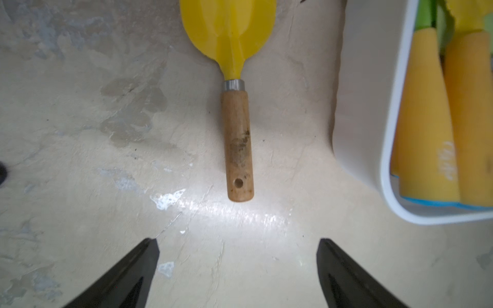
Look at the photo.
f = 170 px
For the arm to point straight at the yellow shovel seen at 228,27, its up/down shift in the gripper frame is 4.1 inches up.
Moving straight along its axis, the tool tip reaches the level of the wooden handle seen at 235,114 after 2.4 inches.
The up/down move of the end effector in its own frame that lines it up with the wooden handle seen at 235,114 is 2.0 inches up.
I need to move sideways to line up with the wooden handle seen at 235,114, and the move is 0.1 inches left.
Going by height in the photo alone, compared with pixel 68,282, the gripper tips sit higher.
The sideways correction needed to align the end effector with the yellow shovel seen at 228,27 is 0.3 inches left.
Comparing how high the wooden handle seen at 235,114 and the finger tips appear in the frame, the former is higher.
